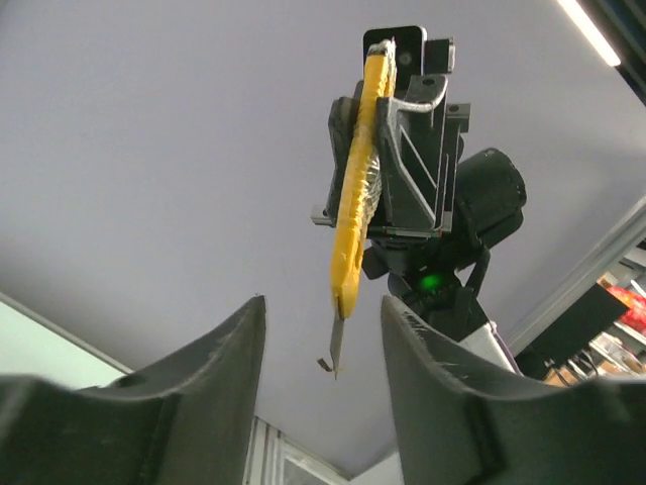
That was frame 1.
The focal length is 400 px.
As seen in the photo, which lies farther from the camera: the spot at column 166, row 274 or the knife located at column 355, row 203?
The spot at column 166, row 274
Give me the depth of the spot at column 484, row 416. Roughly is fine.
51mm
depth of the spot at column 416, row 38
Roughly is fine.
264mm
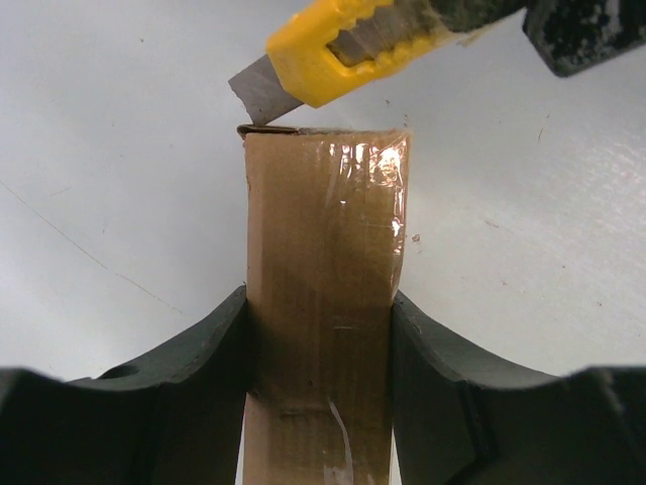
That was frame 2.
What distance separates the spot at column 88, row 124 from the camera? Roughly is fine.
279mm
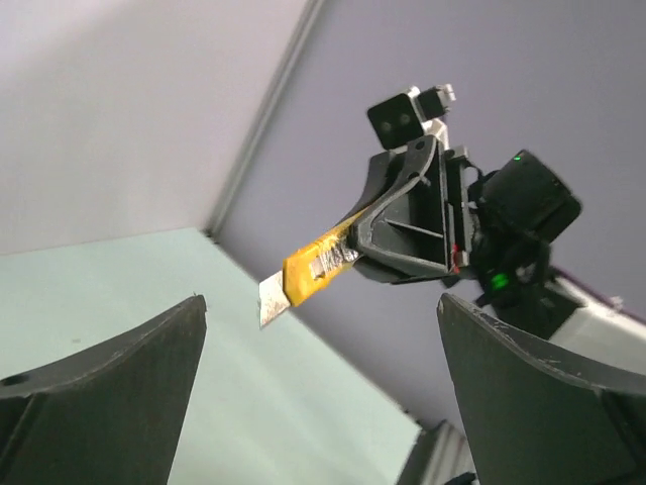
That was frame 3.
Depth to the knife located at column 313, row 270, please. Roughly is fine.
190mm
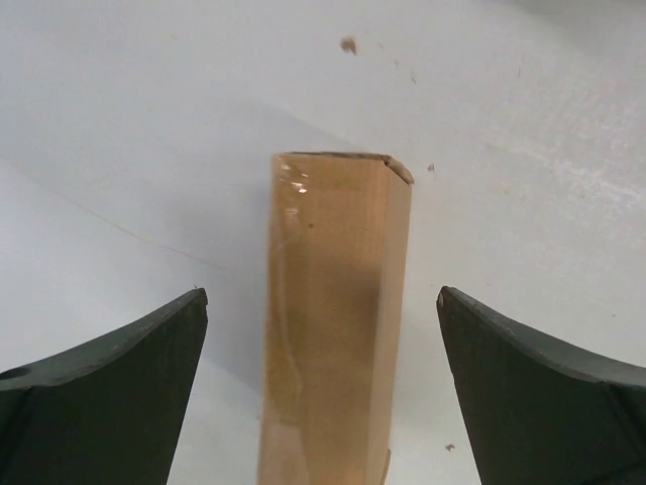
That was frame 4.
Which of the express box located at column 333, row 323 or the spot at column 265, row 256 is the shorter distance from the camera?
The express box located at column 333, row 323
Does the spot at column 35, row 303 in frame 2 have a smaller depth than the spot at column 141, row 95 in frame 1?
Yes
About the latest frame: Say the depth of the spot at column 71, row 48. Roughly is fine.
314mm
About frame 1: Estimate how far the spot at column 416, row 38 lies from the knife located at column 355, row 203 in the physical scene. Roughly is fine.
181mm
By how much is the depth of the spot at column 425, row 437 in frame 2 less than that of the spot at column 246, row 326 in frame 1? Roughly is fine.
21mm
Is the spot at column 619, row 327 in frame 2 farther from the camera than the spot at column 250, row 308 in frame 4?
No
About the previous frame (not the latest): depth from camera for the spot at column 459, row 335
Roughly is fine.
125mm
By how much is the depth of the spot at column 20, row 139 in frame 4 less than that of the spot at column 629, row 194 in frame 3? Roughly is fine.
309mm
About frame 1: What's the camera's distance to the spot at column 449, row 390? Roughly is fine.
65mm
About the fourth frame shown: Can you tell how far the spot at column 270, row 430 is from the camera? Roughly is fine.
181mm
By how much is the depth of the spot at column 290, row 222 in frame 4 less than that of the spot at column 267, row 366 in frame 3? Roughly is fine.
565mm
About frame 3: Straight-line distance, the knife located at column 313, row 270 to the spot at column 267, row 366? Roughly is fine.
588mm
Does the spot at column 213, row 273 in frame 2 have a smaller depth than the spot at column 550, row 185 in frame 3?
Yes
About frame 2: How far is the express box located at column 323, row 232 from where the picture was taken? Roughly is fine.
119mm
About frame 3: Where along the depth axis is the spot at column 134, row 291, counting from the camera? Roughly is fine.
712mm
